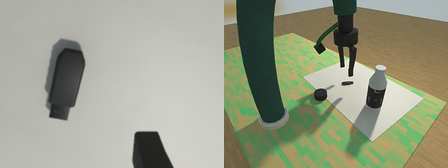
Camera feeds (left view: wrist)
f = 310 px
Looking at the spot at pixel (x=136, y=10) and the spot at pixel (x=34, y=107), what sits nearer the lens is the spot at pixel (x=136, y=10).
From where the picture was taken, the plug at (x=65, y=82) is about 17.9cm away.
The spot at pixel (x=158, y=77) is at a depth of 19.2cm.
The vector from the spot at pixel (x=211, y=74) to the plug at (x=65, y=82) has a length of 8.8cm.
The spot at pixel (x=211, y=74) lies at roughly 19.4cm from the camera.
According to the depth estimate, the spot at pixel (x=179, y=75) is 19.2cm from the camera.
